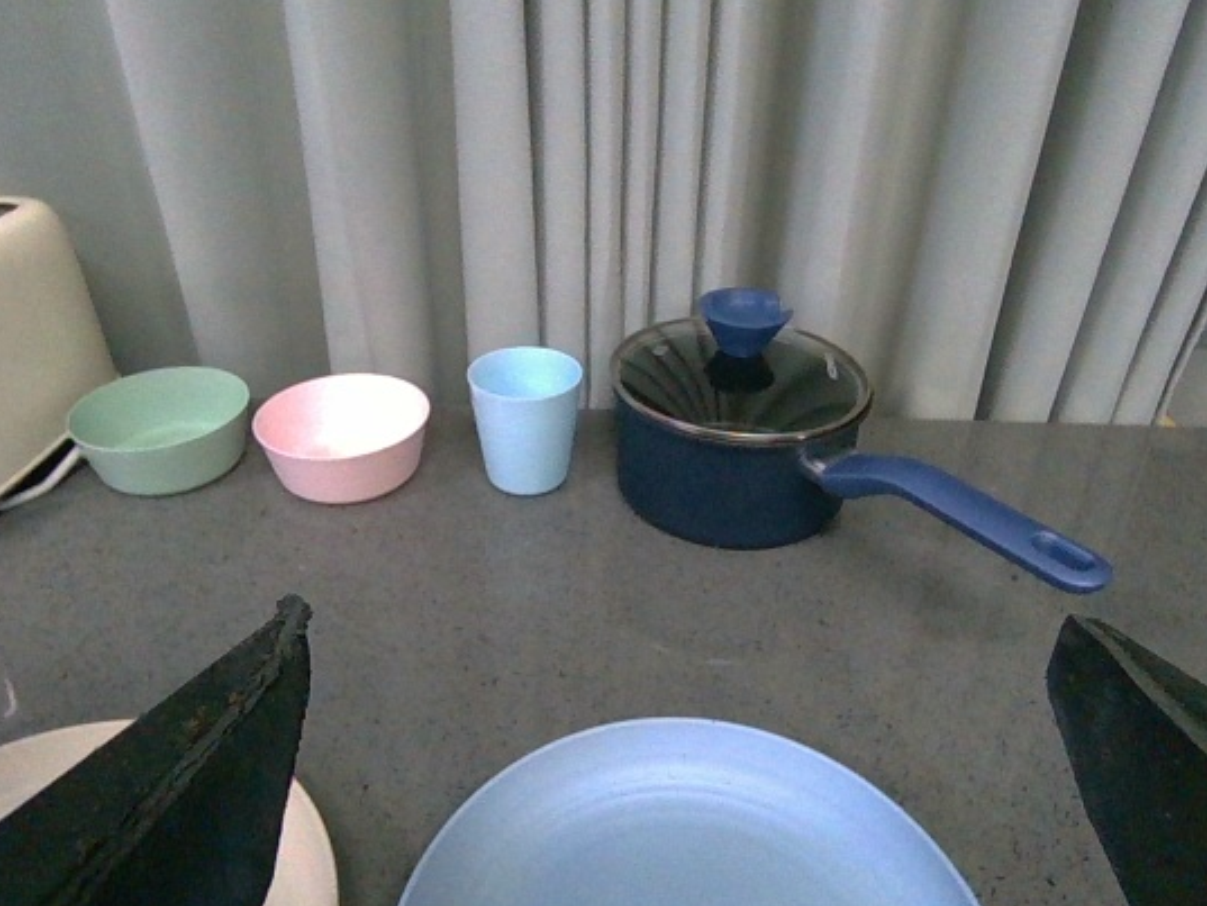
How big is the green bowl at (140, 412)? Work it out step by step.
Actual span ≈ 11.4 cm
Opposite edges: (68, 430), (246, 430)
Span in pixels = 246 − 68 = 178 px
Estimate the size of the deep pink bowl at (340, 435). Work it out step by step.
Actual span ≈ 11.0 cm
Opposite edges: (257, 438), (421, 438)
Span in pixels = 421 − 257 = 164 px
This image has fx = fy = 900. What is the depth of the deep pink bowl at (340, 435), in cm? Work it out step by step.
Distance from the camera = focal length × actual span ÷ span in pixels = 900 × 11.0 ÷ 164 = 60.4 cm
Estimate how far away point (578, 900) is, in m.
0.35
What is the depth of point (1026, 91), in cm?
57.2
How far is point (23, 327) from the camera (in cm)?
59.1
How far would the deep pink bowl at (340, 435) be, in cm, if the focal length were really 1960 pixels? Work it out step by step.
Distance from the camera = focal length × actual span ÷ span in pixels = 1960 × 11.0 ÷ 164 = 131.5 cm
